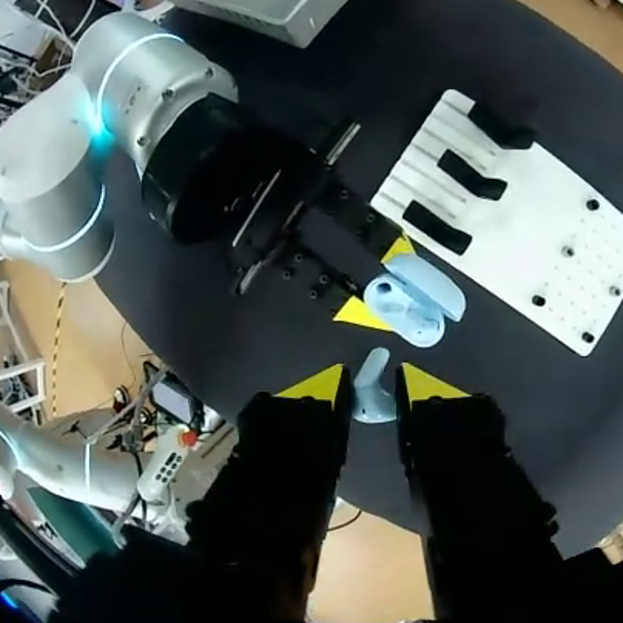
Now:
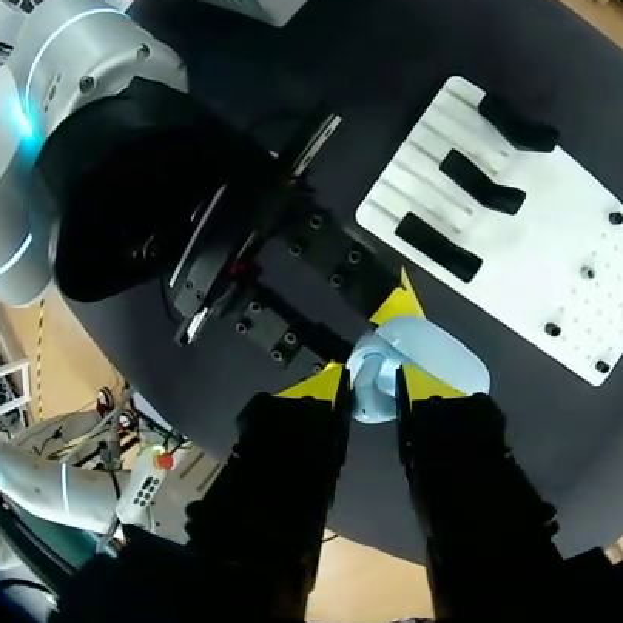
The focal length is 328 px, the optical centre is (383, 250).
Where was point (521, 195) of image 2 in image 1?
[503, 184]
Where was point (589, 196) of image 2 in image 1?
[568, 186]
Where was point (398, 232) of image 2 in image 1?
[405, 216]
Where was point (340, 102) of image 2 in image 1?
[357, 113]
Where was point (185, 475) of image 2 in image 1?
[207, 455]
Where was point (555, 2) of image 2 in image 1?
[540, 18]
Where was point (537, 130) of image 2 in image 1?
[517, 131]
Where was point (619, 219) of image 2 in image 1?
[595, 206]
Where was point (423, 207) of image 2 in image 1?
[425, 197]
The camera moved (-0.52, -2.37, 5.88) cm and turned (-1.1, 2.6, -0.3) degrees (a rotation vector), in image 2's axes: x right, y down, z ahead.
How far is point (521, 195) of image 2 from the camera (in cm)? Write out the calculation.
In image 1: (503, 184)
Lens distortion: too large to triangulate
Depth by eye: about 21.7 cm
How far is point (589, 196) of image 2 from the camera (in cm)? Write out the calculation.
In image 1: (568, 186)
Lens distortion: too large to triangulate
Depth by eye: about 25.1 cm
